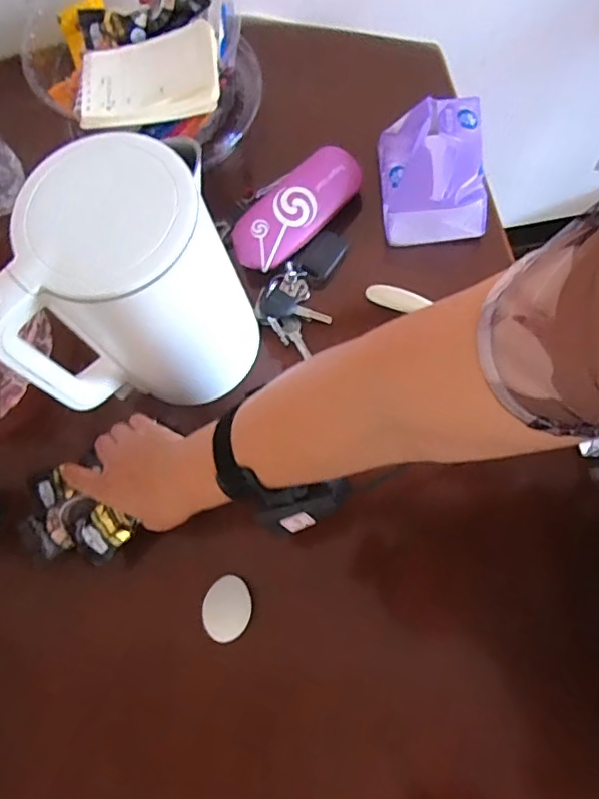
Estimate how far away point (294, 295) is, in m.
0.58
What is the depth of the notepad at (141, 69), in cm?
56.3
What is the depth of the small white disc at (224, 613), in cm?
48.5
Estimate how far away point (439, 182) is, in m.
0.55
